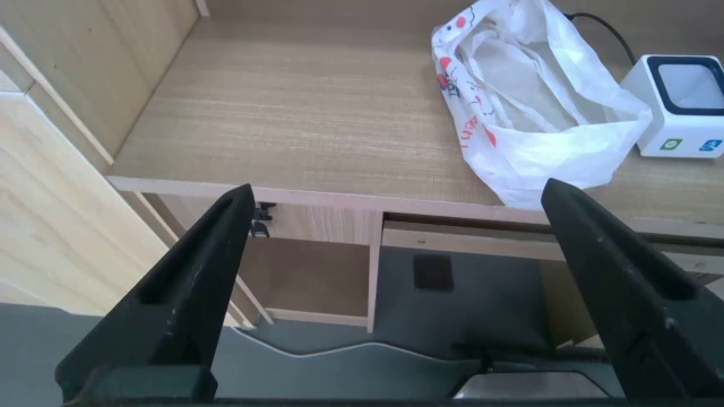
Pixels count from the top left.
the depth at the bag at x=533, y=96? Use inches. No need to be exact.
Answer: That's 19 in.
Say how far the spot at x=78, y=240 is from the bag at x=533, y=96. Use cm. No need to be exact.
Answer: Around 71 cm, point to point.
